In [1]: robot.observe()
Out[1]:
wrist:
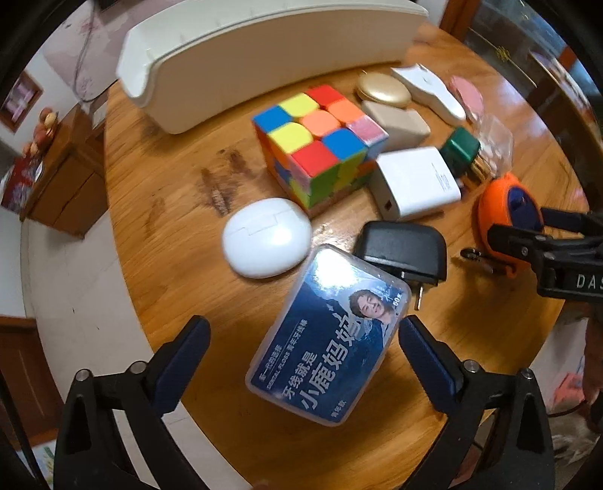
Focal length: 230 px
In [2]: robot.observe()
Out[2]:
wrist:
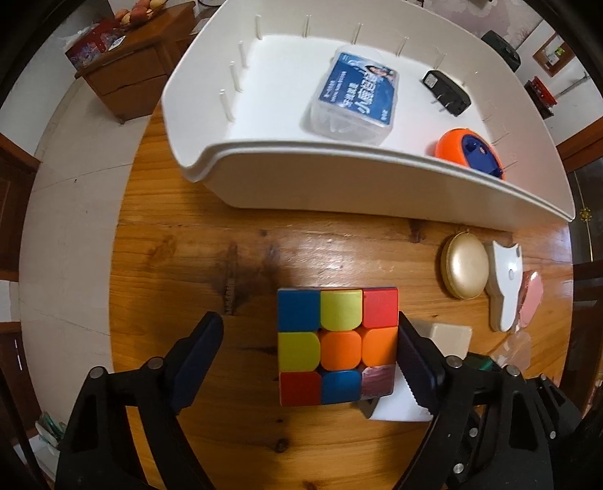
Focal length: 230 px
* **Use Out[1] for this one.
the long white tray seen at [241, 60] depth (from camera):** 116 mm
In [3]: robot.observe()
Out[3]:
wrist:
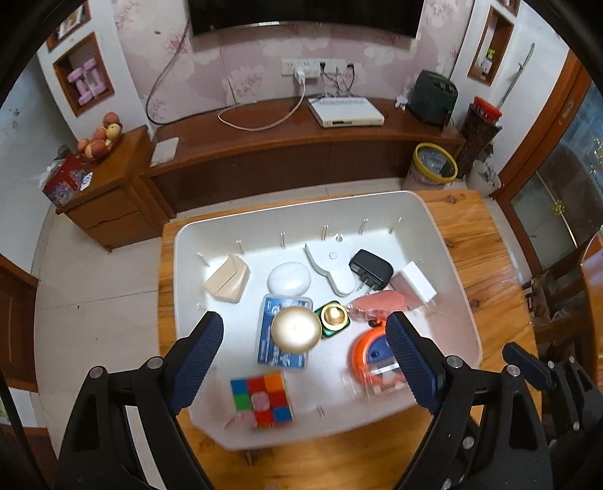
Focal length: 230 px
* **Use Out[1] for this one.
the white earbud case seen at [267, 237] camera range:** 129 mm
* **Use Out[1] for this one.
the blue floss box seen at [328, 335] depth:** 102 mm
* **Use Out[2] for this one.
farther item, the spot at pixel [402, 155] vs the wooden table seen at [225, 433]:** The wooden table seen at [225, 433]
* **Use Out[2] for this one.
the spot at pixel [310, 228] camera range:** 152 mm
